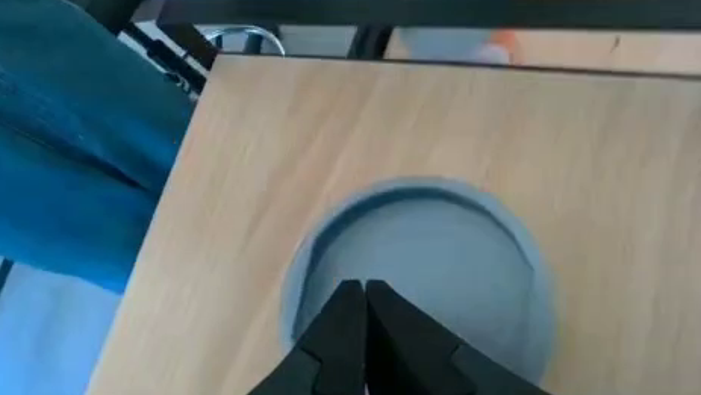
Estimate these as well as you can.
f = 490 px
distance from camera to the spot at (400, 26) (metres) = 0.14
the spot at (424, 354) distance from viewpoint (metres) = 0.07
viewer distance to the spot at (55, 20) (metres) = 0.47
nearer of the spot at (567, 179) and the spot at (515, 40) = spot at (567, 179)
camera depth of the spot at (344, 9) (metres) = 0.16
